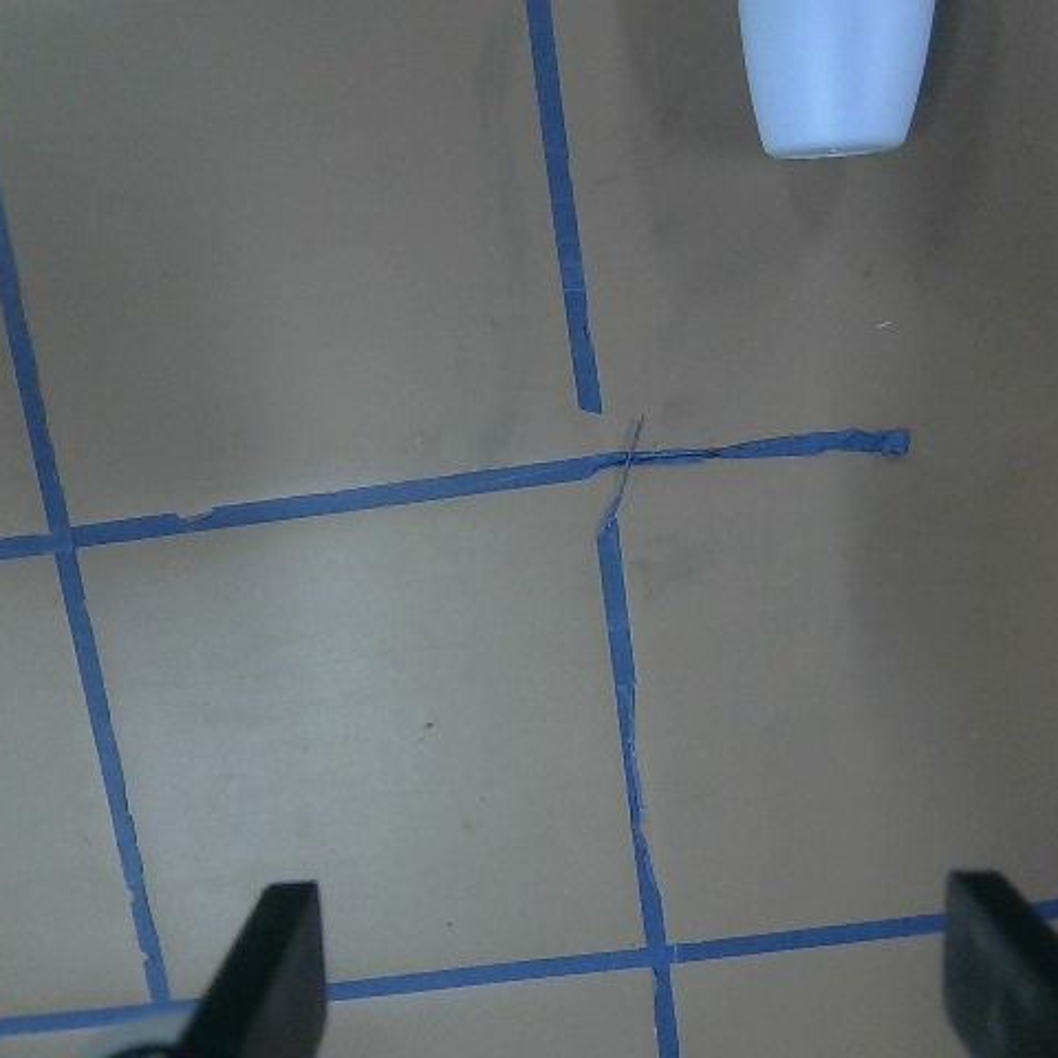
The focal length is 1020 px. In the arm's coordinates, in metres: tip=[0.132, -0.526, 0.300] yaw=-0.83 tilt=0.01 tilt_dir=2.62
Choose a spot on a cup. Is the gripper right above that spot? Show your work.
Cup: pixel (838, 69)
Where the gripper would land: (593, 588)
Offset right in the picture ≈ 0.089 m
Offset up in the picture ≈ 0.195 m
Picture right, in the arm's axes = (cos(yaw), sin(yaw)) = (cos(-0.83), sin(-0.83)) = (0.675, -0.738)
Picture up, in the arm's axes = (-sin(yaw), cos(yaw)) = (0.738, 0.675)
Move = offset right · picture right + offset up · picture up = 0.089 · (0.675, -0.738) + 0.195 · (0.738, 0.675) = (0.204, 0.066) m
Target = tip + move = (0.132, -0.526) + (0.204, 0.066) = (0.336, -0.460) m
Distance to move = √(0.204² + 0.066²) = 0.214 m
Lined up (within 0.02 m)? 0.214 ≥ 0.02, so no
